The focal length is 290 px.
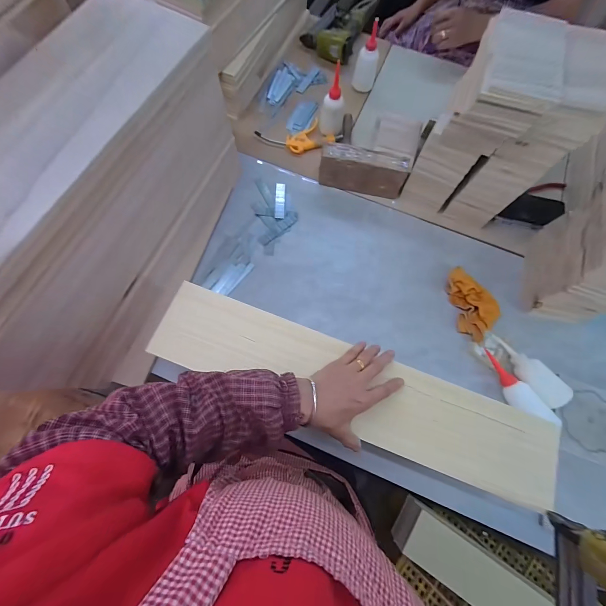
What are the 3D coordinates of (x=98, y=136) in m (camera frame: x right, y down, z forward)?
(-0.274, -0.223, 0.385)

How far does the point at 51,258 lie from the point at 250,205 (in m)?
0.45

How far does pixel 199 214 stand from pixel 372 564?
0.65 m

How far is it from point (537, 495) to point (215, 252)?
2.363ft

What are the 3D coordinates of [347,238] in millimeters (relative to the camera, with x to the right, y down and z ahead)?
(108, -159, 702)

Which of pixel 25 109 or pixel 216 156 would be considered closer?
pixel 25 109

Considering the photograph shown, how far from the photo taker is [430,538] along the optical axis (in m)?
0.87

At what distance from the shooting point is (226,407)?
30.1 centimetres

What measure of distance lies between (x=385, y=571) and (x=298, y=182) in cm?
75.3

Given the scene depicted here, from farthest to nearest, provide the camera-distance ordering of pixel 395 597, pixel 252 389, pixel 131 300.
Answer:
pixel 131 300 > pixel 252 389 > pixel 395 597

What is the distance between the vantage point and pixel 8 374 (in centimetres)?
37.4

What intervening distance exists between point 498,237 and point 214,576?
85.8 cm

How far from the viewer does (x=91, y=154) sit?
1.241 ft

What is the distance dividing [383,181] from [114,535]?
0.75m

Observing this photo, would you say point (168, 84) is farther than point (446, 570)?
No

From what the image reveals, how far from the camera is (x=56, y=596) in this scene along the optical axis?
12.8cm

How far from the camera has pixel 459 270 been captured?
2.158 feet

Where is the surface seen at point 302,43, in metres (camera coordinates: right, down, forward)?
(-0.001, -0.807, 0.892)

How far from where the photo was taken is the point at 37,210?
1.131 feet

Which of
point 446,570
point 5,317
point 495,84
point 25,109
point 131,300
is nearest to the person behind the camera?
point 5,317

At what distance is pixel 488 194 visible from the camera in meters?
0.65

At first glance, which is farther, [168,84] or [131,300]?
[131,300]

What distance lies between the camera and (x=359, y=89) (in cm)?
85.2
